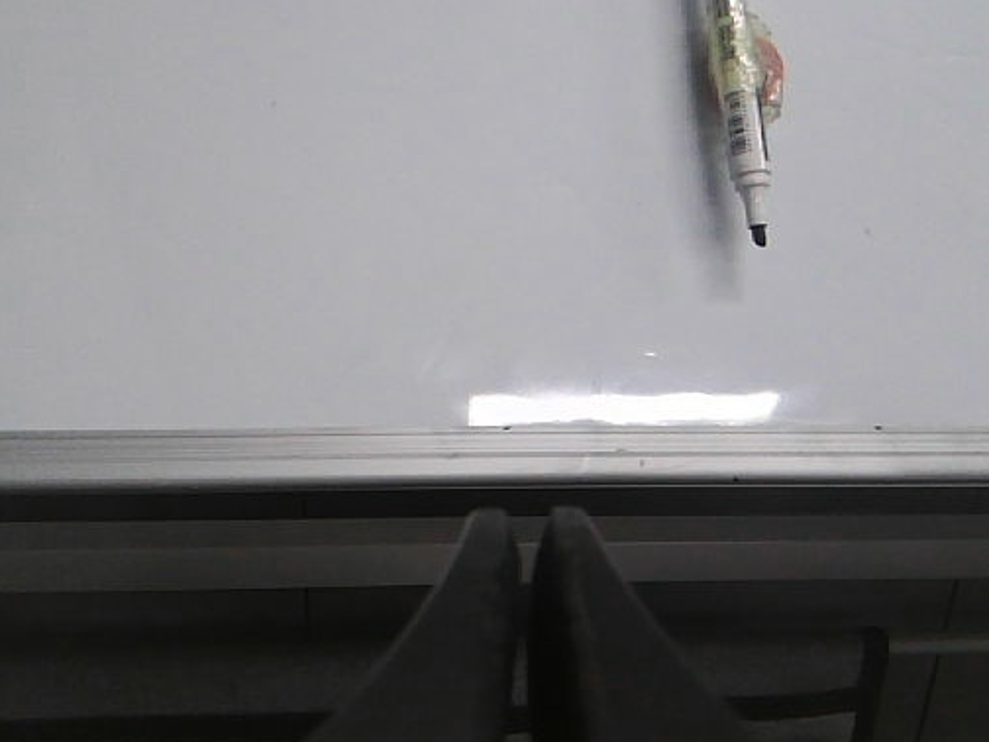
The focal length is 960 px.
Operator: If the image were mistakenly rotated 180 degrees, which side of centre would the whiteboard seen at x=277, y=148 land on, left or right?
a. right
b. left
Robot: a. right
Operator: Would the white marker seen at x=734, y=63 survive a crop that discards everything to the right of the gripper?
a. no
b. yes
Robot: a. no
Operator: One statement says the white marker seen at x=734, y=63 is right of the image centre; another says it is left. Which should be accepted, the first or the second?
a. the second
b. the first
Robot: b. the first
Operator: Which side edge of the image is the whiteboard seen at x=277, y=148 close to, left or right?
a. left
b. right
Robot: a. left
